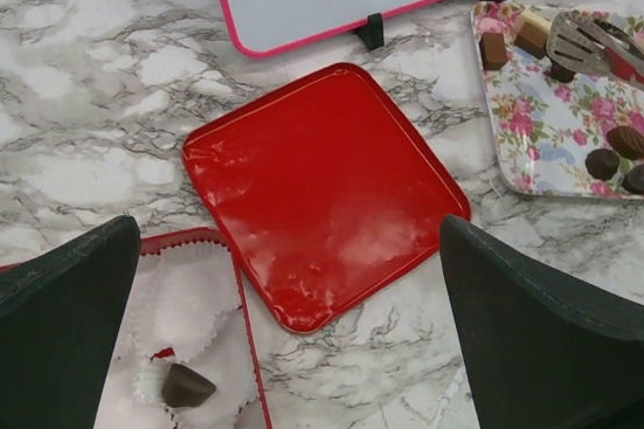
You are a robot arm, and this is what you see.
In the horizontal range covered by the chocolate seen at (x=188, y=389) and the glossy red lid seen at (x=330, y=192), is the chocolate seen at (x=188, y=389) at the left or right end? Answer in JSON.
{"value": "left"}

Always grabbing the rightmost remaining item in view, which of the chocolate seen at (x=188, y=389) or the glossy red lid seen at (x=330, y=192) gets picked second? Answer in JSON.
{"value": "the chocolate"}

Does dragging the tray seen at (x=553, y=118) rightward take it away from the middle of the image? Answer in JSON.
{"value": "yes"}

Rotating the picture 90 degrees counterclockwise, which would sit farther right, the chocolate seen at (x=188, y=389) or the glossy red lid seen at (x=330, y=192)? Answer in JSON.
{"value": "the chocolate"}

